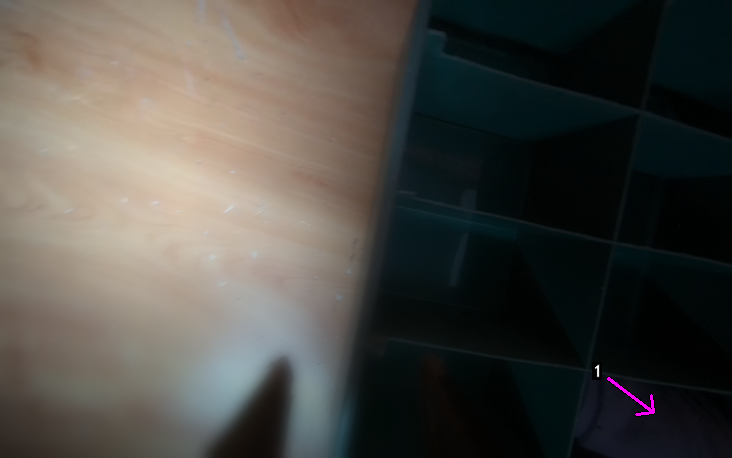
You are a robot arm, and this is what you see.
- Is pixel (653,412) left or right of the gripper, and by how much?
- That's 6 inches right.
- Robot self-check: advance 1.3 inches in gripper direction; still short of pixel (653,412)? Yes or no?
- no
